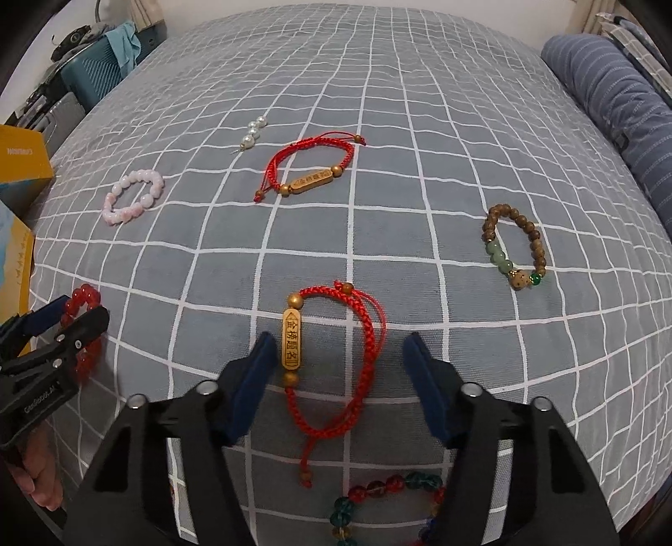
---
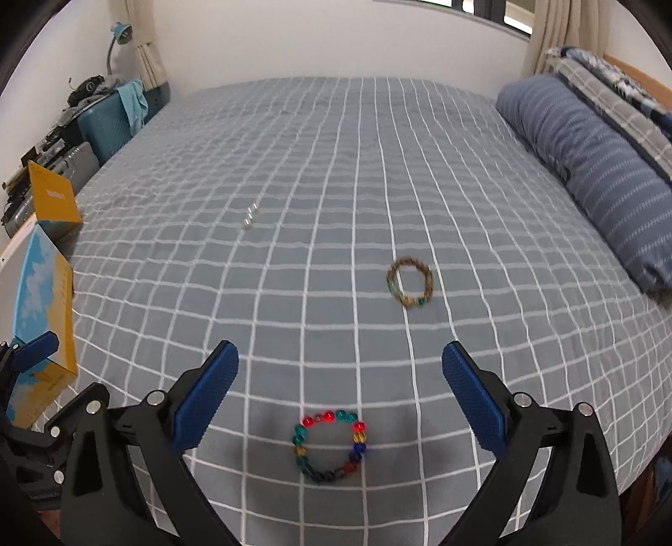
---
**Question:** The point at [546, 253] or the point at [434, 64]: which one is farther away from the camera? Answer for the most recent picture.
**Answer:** the point at [434, 64]

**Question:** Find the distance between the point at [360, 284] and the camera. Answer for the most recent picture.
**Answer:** 27.2 centimeters

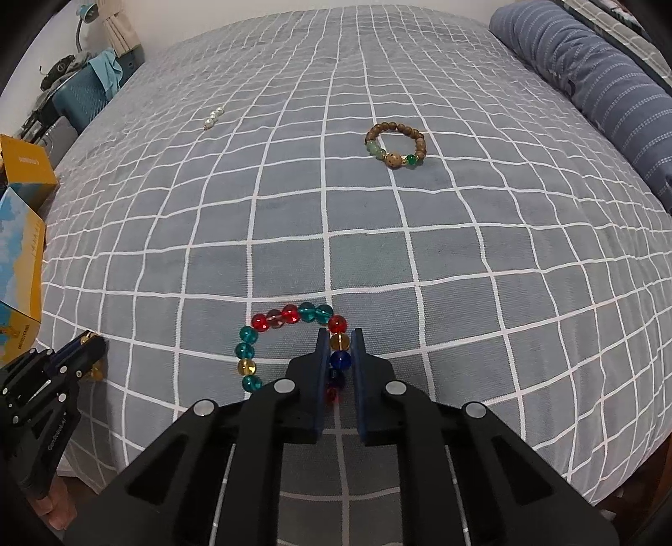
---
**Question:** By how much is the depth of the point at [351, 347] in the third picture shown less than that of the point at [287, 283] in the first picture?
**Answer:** 2.6 centimeters

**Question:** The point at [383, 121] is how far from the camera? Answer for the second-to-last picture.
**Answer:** 63.7 centimeters

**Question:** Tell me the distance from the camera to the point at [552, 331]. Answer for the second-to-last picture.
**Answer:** 23.2 centimeters

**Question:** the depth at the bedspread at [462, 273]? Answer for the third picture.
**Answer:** 14.2 centimeters

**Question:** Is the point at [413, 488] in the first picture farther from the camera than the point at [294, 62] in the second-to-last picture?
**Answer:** nope

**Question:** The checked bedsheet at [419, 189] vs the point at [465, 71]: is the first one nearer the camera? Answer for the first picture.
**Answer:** yep

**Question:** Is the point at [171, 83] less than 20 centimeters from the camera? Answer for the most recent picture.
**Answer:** nope

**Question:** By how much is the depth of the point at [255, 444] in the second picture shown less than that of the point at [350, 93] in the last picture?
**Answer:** 9.0 centimeters

